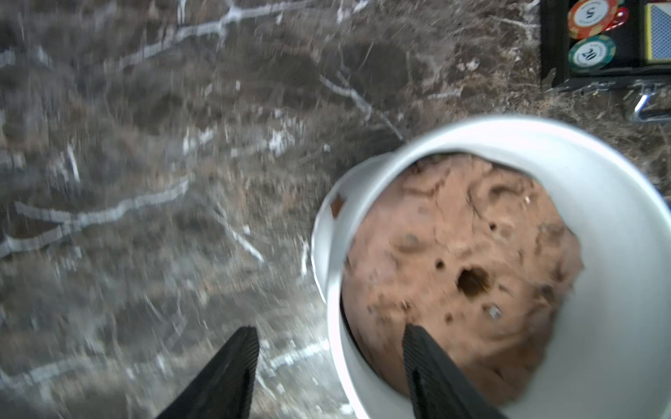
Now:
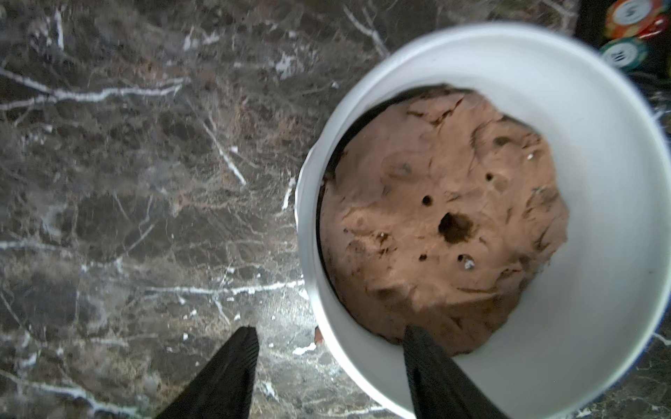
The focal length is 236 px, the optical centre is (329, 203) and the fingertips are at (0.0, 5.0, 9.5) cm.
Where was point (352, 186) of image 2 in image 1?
[367, 267]
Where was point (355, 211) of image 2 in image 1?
[374, 289]
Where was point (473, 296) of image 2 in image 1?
[506, 342]
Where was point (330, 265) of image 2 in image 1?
[362, 343]
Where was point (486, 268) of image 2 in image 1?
[512, 312]
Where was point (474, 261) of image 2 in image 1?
[498, 307]
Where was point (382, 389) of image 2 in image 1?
out of view
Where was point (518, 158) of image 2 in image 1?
[516, 205]
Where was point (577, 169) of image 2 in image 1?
[575, 201]
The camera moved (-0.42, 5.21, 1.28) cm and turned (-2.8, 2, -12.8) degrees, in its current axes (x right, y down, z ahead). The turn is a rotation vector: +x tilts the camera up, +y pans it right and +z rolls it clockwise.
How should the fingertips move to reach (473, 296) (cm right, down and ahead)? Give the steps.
Same point in image 1: (506, 342)
Lens distortion: small
With the camera's turn undone = (506, 342) rotated by (2.8, -2, 12.8) degrees = (457, 357)
Disparity in y = 357 - 296 = 61 px
Pixels from centre = 357 - 203 = 154 px
Depth = (focal length * move down - pixels from centre * move ahead) / disparity = (236 * 5.21 - 154 * 1.28) / 61 = (1229.56 - 197.12) / 61 = 1032.44 / 61 = 16.9 cm
Right of the camera ≈ 10.3 cm
Down from the camera ≈ 6.3 cm
Offset = (right, down, depth) - fingertips = (10.3, 6.3, 16.9) - (0.0, 5.0, 9.5) = (10.3, 1.3, 7.4) cm
Between the fingers? no
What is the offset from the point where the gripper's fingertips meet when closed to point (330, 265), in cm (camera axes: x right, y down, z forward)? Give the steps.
Same point in image 1: (362, 343)
Lens distortion: small
With the camera's turn undone = (362, 343) rotated by (2.8, -2, 12.8) degrees = (323, 330)
Disparity in y = 330 - 265 = 65 px
Pixels from centre = 330 - 203 = 127 px
Depth = (focal length * move down - pixels from centre * move ahead) / disparity = (236 * 5.21 - 127 * 1.28) / 65 = (1229.56 - 162.56) / 65 = 1067 / 65 = 16.4 cm
Right of the camera ≈ 0.0 cm
Down from the camera ≈ 4.1 cm
Offset = (right, down, depth) - fingertips = (0.0, 4.1, 16.4) - (0.0, 5.0, 9.5) = (0.0, -0.9, 6.9) cm
Between the fingers? no
